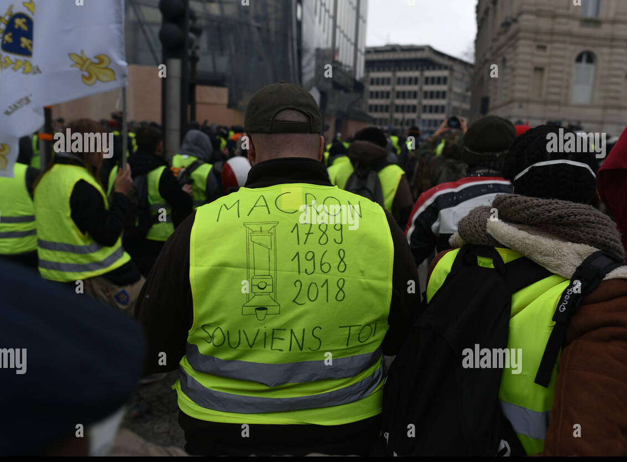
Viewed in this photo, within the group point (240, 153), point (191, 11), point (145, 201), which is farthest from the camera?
point (191, 11)

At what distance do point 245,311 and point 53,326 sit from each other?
111 cm

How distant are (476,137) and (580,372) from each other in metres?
2.12

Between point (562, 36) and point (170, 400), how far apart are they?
3485 centimetres

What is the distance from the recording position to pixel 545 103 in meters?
32.5

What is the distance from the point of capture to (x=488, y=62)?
43624mm

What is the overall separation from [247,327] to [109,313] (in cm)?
106

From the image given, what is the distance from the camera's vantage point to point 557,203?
5.44 ft

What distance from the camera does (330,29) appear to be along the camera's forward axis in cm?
4482

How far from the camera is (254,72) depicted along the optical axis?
31277 millimetres

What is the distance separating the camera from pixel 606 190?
8.12 feet

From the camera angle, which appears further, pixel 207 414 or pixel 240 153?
pixel 240 153

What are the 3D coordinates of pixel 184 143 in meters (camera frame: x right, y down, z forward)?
(-1.36, -0.93, 5.87)

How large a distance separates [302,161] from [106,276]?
236 cm

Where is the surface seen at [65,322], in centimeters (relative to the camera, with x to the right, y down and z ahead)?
(-30, 11, 67)

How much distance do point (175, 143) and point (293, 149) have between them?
496cm

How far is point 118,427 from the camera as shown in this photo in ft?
2.64

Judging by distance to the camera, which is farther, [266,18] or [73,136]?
[266,18]

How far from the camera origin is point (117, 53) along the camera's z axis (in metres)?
4.14

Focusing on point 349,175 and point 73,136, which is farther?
point 349,175

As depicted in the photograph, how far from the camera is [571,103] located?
33275 millimetres

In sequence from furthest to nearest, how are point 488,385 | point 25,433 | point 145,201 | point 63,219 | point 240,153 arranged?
point 240,153, point 145,201, point 63,219, point 488,385, point 25,433

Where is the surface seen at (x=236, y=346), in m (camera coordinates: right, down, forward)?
(-0.25, 0.37, 1.78)
